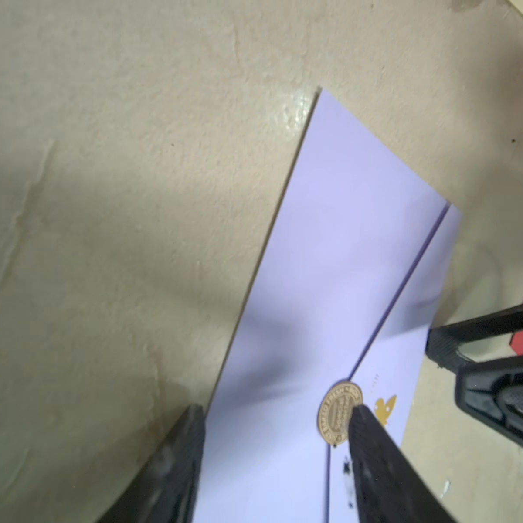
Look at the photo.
To centre the gold seal, which direction would be productive to pan, right or left?
right
Ranking the objects by how close they appear to the image's bottom edge, closest first, does the envelope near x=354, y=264 rank above the gold seal?
no
If a waterline drawn on the image rose steadily from its bottom edge, which of the gold seal or the envelope would it reach last?
the envelope
Imagine arms parked at each side of the frame. Which arm, left or right, would need to stretch more to reach the gold seal?
left
